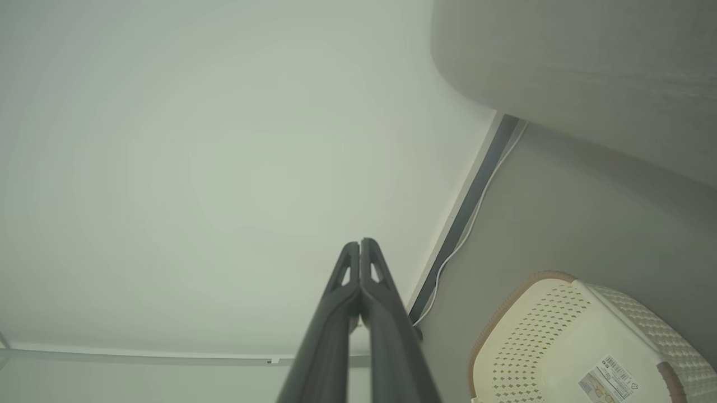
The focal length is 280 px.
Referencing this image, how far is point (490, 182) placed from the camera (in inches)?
28.63

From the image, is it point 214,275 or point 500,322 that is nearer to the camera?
point 500,322

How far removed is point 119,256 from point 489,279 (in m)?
0.925

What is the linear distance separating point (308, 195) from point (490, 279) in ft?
1.621

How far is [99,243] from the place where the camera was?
650 millimetres

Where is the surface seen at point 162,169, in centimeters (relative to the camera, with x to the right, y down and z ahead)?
(-42.0, -11.6, 59.0)

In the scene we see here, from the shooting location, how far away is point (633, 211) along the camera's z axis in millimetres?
408

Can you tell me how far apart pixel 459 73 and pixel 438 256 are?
0.596 meters

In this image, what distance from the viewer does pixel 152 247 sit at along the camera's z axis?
680mm

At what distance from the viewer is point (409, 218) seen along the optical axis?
771 millimetres

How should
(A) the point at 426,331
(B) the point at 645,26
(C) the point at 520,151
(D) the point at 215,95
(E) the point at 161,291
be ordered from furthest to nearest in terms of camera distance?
(A) the point at 426,331 → (E) the point at 161,291 → (C) the point at 520,151 → (D) the point at 215,95 → (B) the point at 645,26

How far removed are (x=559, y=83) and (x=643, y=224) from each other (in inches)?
13.83

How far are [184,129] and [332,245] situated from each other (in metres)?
0.439

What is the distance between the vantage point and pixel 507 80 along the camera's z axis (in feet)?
0.845

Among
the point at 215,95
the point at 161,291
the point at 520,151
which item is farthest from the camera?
the point at 161,291

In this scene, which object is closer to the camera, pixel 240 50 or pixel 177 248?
pixel 240 50

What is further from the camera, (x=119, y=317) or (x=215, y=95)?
(x=119, y=317)

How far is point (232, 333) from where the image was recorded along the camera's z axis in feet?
2.908

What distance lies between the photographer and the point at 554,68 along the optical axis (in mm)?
197

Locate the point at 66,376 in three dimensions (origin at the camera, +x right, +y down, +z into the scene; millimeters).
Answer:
(-844, 445, 754)

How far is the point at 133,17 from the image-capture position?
1.473 feet

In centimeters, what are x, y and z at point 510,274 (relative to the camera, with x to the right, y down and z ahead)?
(34.6, 11.6, 62.4)

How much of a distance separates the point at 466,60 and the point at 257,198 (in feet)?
1.718
